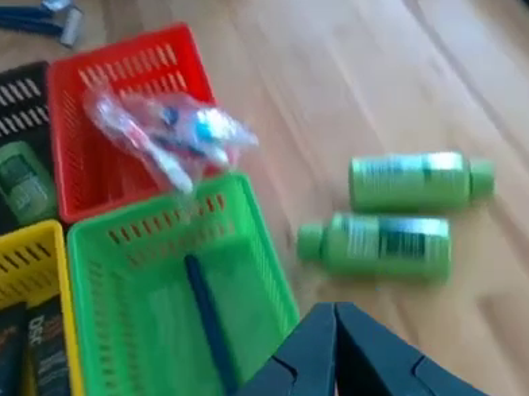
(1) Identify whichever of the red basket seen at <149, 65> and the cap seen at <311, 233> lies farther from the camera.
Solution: red basket
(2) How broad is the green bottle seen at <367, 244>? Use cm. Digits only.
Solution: 3.8
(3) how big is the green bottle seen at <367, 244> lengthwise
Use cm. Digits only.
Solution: 9.5
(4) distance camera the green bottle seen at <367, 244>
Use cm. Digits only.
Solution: 27.7
